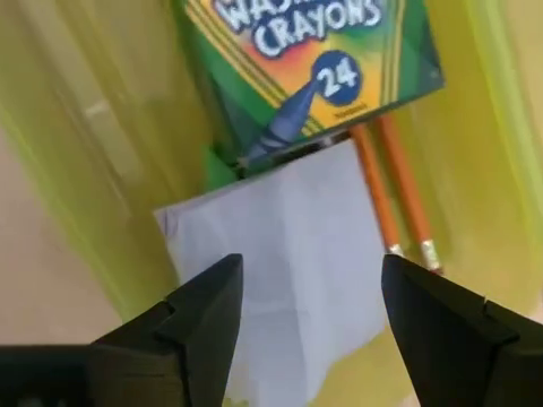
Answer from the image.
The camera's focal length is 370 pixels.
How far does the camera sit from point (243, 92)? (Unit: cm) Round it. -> 10 centimeters
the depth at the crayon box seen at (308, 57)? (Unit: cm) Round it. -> 10 centimeters
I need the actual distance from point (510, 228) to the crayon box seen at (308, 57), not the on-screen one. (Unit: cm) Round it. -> 11 centimeters
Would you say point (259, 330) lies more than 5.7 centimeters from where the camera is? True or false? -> true
